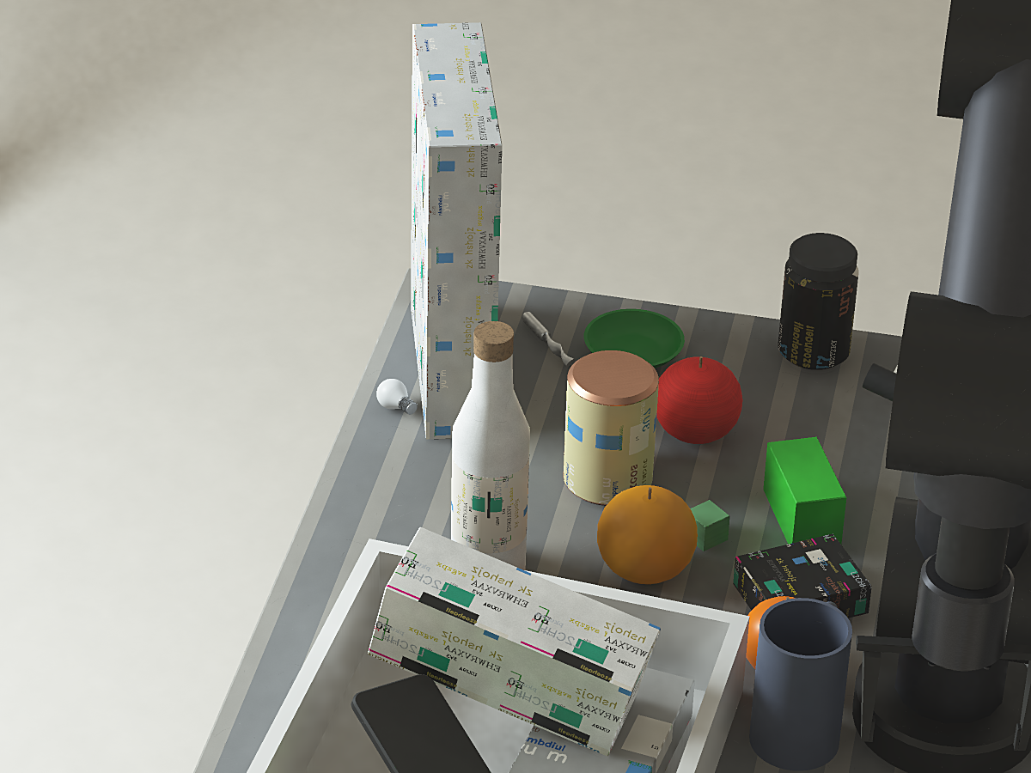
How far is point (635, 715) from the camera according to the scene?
228.5 cm

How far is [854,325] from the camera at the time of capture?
12.689 ft

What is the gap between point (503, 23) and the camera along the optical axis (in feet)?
14.623

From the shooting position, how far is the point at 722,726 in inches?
90.03

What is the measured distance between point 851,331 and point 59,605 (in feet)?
3.592

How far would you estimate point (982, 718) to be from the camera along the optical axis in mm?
2298

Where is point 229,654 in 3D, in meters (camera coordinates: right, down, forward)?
(-0.308, 0.289, 3.340)

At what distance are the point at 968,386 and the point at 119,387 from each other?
2.072 meters

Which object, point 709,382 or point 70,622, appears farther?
point 70,622

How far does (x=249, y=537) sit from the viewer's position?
3.503 metres

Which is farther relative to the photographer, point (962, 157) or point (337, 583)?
point (337, 583)

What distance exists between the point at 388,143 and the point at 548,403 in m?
1.579

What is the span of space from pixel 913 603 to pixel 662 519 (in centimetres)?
27.1

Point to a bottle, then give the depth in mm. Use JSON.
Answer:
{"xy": [491, 454], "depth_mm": 2374}

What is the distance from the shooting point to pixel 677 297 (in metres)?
3.908

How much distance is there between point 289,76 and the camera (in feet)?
14.180

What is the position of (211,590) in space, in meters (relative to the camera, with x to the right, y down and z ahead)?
(-0.335, 0.225, 3.426)

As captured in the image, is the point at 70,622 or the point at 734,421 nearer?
the point at 734,421
